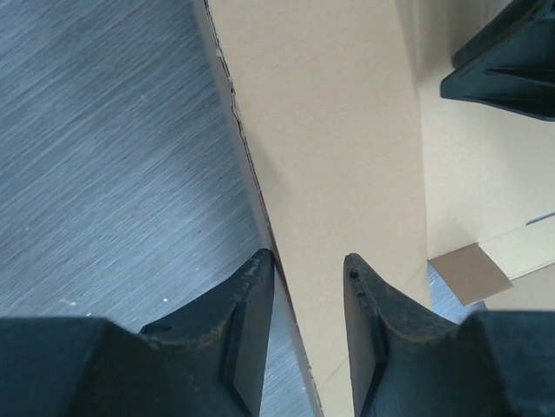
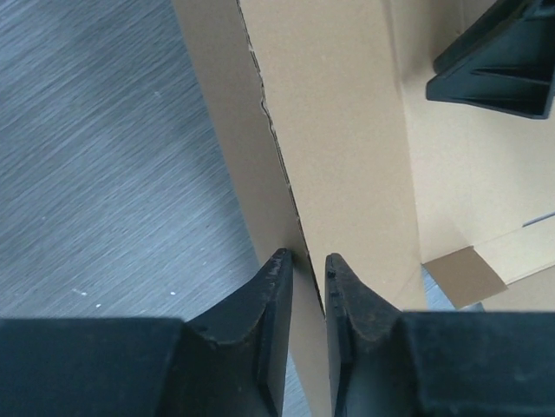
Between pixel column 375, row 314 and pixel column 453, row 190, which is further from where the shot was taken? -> pixel column 453, row 190
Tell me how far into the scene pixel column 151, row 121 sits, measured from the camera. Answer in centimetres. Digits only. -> 27
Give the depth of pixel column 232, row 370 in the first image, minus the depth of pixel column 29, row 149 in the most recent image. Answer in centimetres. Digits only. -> -19
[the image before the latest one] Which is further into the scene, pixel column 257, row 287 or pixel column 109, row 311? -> pixel column 109, row 311
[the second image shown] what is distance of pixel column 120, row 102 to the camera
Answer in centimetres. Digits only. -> 26
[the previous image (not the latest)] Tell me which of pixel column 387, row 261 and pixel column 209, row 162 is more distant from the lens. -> pixel column 387, row 261
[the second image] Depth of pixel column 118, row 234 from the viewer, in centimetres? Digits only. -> 29
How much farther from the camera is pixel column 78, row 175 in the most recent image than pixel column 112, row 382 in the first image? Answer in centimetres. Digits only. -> 23
